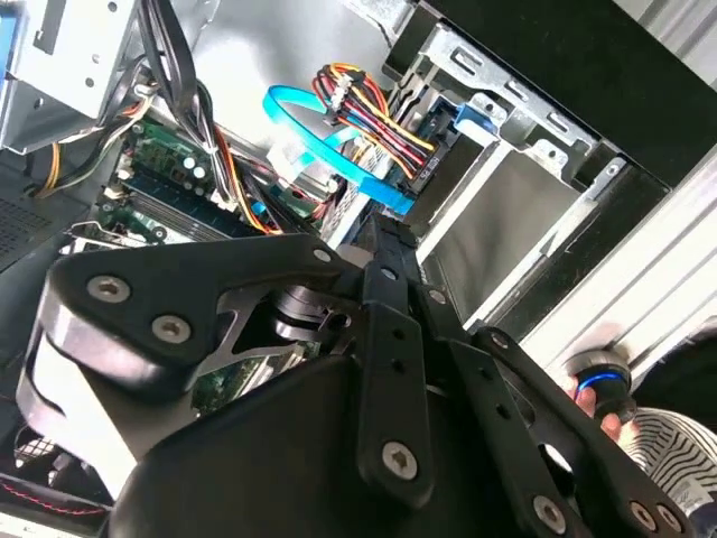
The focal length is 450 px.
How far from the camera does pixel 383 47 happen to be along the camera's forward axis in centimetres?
31.6

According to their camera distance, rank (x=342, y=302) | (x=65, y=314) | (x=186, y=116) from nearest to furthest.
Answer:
(x=65, y=314), (x=342, y=302), (x=186, y=116)

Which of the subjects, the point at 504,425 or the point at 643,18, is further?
the point at 643,18

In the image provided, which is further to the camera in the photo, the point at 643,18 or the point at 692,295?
the point at 692,295

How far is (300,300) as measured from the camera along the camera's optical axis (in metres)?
0.107

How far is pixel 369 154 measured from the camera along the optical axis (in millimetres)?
260

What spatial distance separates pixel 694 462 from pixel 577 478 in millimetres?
743

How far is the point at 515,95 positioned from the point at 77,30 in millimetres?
168

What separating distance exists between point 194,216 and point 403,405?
29.3 centimetres

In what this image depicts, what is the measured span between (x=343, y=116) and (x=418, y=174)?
42 mm

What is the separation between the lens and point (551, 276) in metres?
0.205

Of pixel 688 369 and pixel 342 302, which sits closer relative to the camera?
pixel 342 302

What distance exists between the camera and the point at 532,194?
0.267 m

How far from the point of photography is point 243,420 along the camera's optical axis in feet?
0.217

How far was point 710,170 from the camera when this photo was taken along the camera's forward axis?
14.24 inches

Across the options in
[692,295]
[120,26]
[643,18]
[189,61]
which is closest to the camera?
[120,26]

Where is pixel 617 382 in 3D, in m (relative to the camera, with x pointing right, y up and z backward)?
(0.256, -0.113, -0.431)

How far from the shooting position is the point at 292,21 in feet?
1.008

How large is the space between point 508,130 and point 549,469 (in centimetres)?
15.1

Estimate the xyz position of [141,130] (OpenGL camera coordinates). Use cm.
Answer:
(-15.7, 9.9, -32.2)

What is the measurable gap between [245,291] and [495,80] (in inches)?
5.17

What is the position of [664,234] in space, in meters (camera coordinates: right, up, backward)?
(0.273, 0.028, -0.390)

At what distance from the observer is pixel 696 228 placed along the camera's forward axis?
0.386m
